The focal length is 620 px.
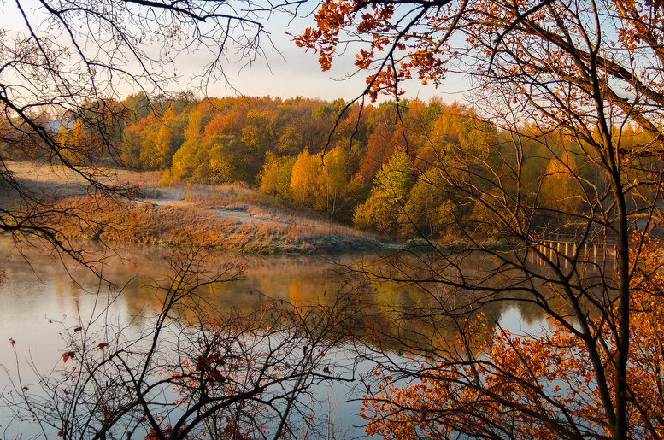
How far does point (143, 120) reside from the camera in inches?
1678

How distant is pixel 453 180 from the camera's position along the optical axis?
4970mm

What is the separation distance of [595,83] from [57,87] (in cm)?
351

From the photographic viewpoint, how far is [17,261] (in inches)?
791

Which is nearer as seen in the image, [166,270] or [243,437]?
[243,437]

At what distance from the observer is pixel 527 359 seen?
293 inches

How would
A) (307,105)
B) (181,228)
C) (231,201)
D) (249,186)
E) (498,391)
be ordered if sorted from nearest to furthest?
(498,391) < (181,228) < (231,201) < (249,186) < (307,105)

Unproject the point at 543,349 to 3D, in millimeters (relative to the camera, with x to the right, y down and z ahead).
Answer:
(2586, 1584, 7733)

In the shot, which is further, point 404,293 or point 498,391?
point 404,293

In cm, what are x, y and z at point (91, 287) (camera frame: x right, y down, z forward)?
(-622, 173, 1584)

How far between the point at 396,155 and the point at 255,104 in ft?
107

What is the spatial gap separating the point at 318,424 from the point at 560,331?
357 cm

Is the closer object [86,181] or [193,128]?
[86,181]

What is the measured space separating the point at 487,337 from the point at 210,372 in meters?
6.69

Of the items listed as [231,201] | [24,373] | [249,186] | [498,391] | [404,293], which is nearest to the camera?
[498,391]

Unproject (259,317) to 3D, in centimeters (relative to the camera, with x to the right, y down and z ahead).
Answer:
(-96, 127, 816)

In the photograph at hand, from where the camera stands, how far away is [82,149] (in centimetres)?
468

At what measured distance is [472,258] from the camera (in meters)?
22.4

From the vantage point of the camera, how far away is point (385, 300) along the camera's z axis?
15.2m

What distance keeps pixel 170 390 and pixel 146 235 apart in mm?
13752

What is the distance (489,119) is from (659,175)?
181cm

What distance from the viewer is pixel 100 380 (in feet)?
21.6

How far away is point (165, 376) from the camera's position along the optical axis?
320 inches
